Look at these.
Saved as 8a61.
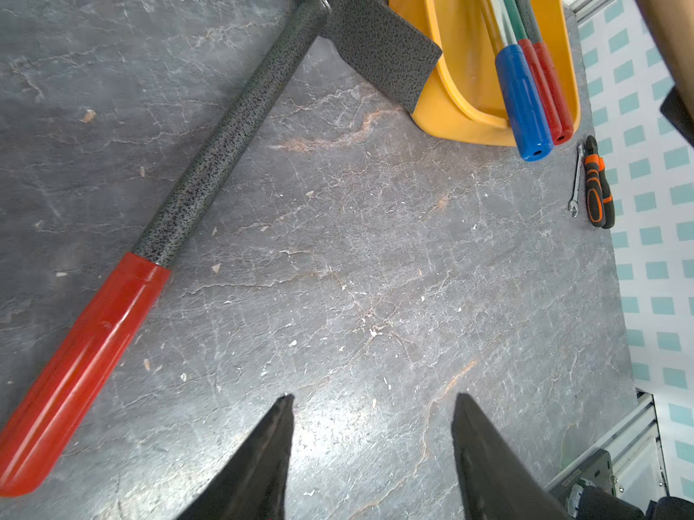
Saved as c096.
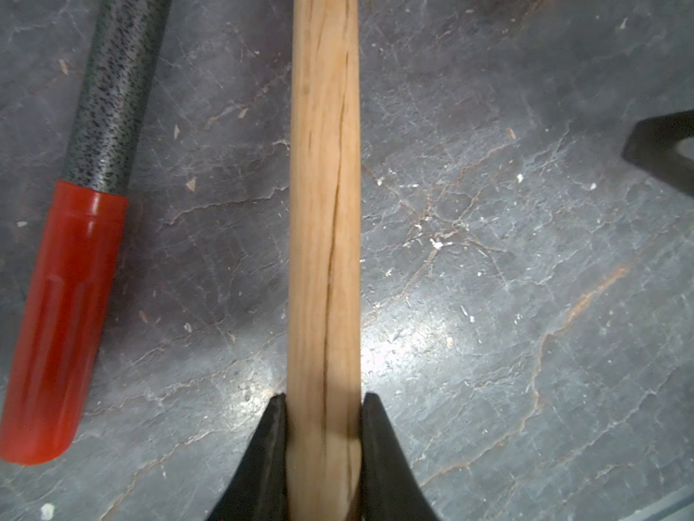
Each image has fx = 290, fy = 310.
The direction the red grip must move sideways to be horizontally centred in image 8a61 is right.
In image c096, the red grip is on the left.
